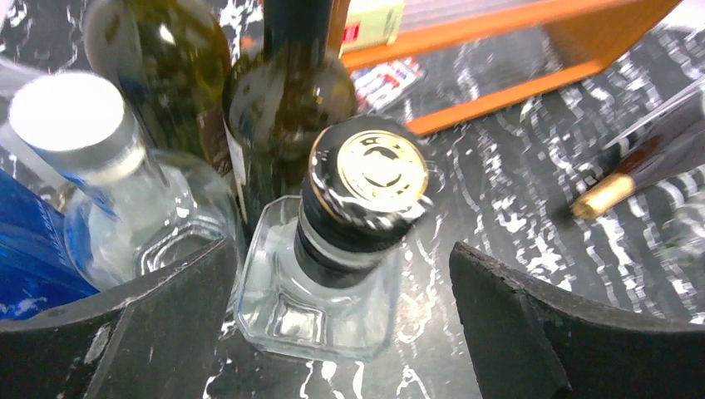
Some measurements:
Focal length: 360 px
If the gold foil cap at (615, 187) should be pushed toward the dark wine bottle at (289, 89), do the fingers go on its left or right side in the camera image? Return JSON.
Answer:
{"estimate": "right"}
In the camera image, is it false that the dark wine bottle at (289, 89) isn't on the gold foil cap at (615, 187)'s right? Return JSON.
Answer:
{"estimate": "no"}
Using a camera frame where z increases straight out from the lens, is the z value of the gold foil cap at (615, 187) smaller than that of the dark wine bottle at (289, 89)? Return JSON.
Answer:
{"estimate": "no"}
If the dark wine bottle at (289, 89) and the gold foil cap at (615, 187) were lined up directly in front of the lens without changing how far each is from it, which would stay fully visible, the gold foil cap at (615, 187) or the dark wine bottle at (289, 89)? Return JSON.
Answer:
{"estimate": "the dark wine bottle"}
